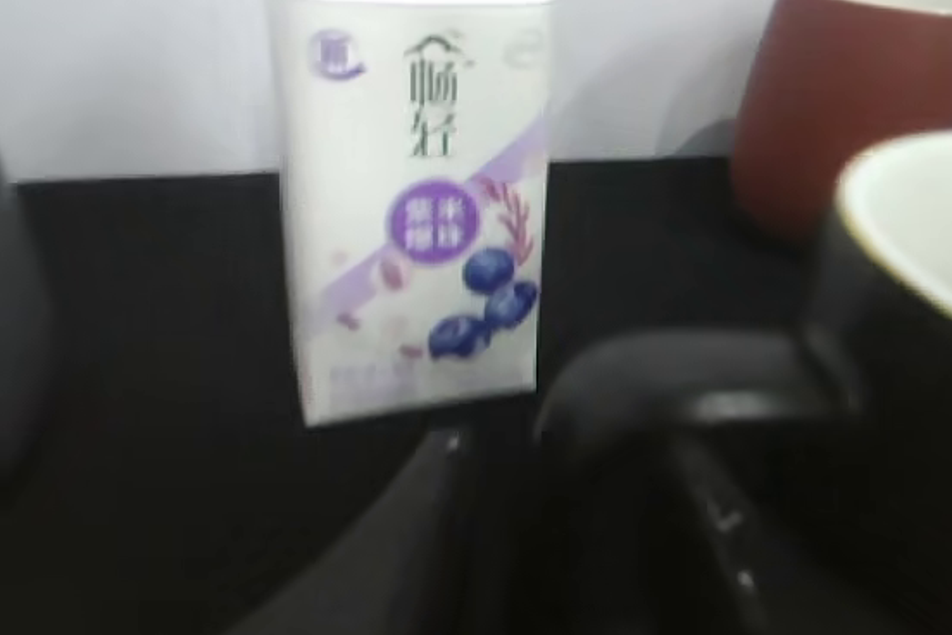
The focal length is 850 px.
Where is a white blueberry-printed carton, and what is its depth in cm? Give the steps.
Position in the image: (413, 157)
Endpoints: (281, 155), (546, 132)
Span in the image = sqrt((546 - 281)^2 + (155 - 132)^2) = 266 px
Real span ≈ 5.4 cm
Depth = focal length * real span / span in the image = 850 * 5.4 / 266 = 17.3 cm
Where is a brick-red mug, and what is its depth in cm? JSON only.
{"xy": [887, 87], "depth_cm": 25.2}
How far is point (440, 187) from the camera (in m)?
0.172
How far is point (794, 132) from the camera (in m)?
0.271
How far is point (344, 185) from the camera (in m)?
0.166
